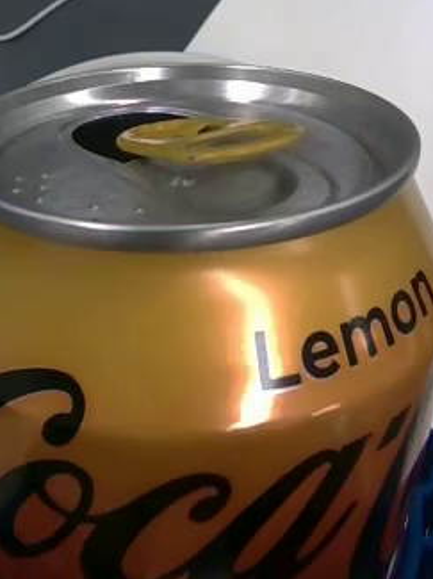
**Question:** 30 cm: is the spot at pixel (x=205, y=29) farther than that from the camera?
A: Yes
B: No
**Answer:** A: Yes

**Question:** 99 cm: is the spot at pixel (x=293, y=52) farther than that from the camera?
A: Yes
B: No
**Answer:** B: No

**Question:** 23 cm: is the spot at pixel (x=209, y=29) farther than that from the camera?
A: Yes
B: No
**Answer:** A: Yes

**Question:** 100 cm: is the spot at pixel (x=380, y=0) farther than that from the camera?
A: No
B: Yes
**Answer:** A: No

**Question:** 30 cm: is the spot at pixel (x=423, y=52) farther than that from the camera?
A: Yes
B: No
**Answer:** A: Yes

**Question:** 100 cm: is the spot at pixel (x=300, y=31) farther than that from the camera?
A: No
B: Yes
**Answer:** A: No

